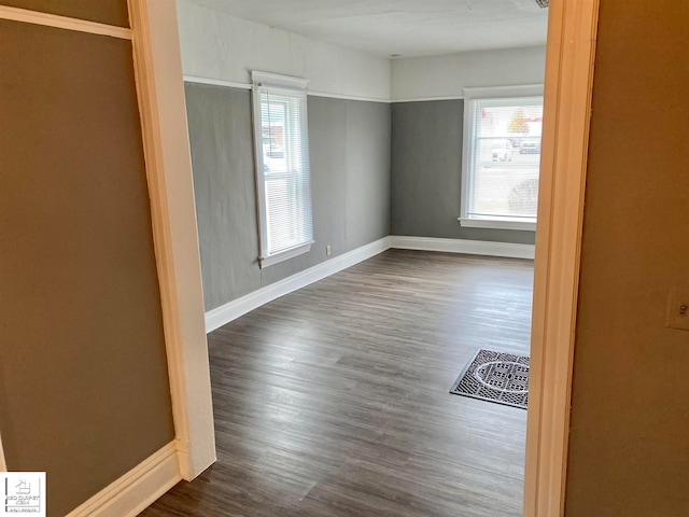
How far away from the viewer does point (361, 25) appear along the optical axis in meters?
4.81

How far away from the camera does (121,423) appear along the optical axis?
212 centimetres

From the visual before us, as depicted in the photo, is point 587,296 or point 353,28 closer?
point 587,296

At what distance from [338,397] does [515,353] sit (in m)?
1.42

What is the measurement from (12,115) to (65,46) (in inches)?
12.6

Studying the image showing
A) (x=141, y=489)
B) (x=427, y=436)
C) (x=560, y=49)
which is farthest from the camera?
(x=427, y=436)

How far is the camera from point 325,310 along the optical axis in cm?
484

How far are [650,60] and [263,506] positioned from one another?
2.16 meters

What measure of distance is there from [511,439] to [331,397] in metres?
1.08

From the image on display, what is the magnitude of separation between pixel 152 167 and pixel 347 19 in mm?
3137

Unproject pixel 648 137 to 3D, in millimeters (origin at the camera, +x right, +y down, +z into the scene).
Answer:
(802, -319, 1351)

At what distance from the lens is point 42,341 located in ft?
5.89

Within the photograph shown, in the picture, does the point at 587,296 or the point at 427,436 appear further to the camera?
the point at 427,436

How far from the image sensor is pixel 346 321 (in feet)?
14.9

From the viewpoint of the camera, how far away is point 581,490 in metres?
1.64

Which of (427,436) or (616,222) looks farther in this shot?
(427,436)

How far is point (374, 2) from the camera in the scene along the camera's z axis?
3951 millimetres

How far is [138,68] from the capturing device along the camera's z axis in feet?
6.56

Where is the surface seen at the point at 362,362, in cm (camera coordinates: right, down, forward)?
(13, 75, 367)

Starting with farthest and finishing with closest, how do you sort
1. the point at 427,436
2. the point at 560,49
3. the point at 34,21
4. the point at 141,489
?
the point at 427,436 → the point at 141,489 → the point at 34,21 → the point at 560,49

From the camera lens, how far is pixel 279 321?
4.57 meters

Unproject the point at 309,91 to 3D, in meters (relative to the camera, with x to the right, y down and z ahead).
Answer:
(-0.37, -1.78, 5.45)

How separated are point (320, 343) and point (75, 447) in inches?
89.0
